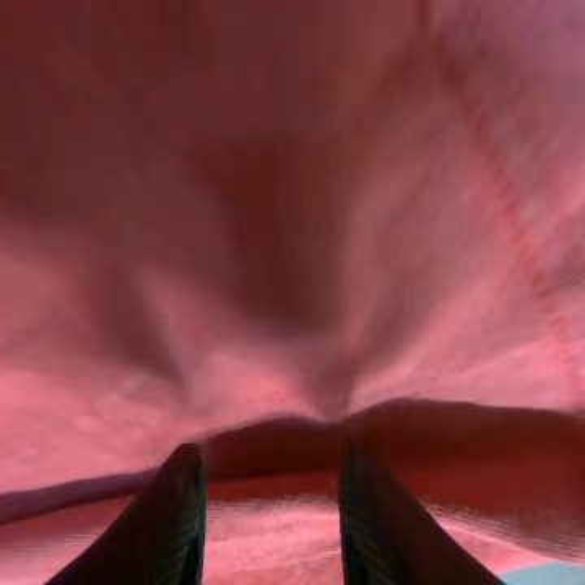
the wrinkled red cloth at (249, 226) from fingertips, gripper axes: 0.3 centimeters to the left; 4.5 centimeters up; 0.9 centimeters forward
